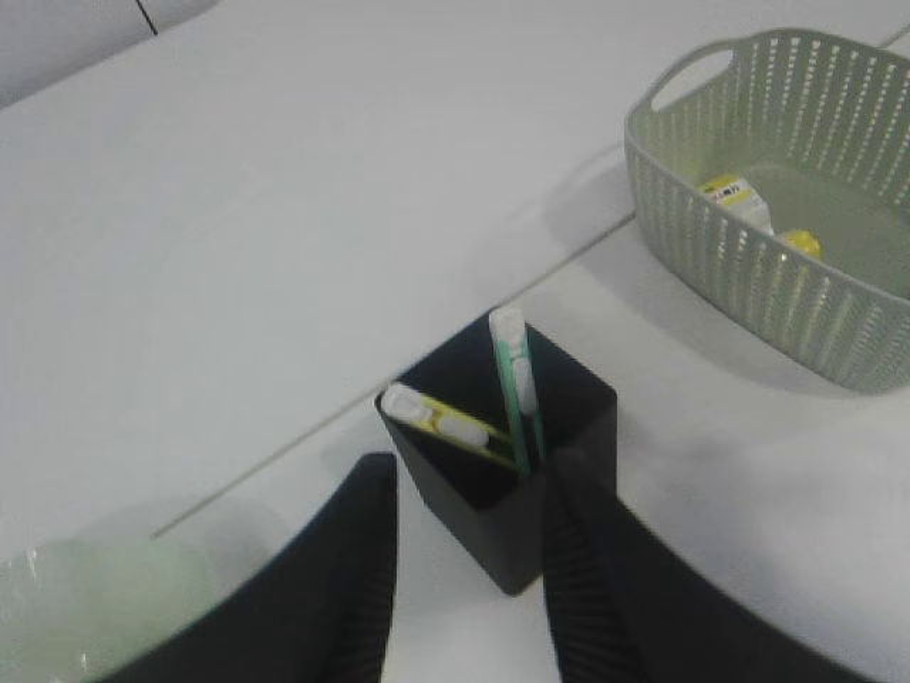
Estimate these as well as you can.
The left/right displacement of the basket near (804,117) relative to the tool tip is 22.0 cm right.
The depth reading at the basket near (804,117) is 45.7 cm.
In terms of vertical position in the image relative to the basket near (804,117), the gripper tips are further down.
